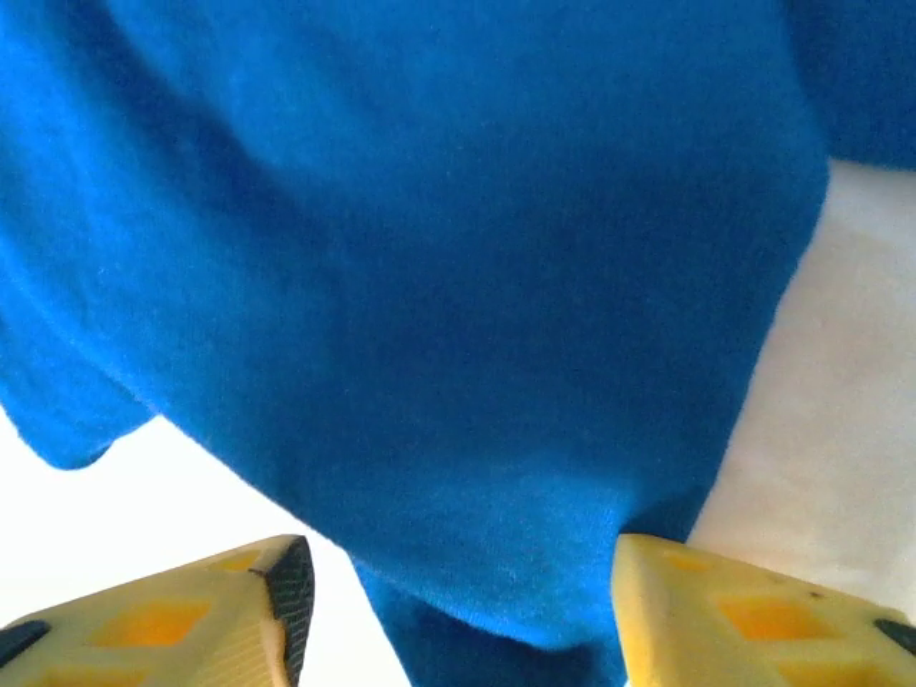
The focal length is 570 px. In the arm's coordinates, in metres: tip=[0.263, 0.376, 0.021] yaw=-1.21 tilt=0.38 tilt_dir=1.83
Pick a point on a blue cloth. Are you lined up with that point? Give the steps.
Blue cloth: at (447, 261)
Spot straight below the gripper: (463, 558)
Gap right in the picture ~ -0.004 m
Gap up in the picture ~ 0.050 m
Picture right, in the arm's axes = (cos(yaw), sin(yaw)) = (cos(-1.21), sin(-1.21)) = (0.353, -0.936)
Picture up, in the arm's axes = (-sin(yaw), cos(yaw)) = (0.936, 0.353)
Move = gap right * picture right + gap up * picture up = -0.004 * (0.353, -0.936) + 0.050 * (0.936, 0.353) = (0.045, 0.021) m
New position = tip + move = (0.263, 0.376) + (0.045, 0.021) = (0.308, 0.397) m
Distance to move = sqrt(0.045**2 + 0.021**2) = 0.050 m
Lined up (within 0.02 m)? 0.050 >= 0.02, so no
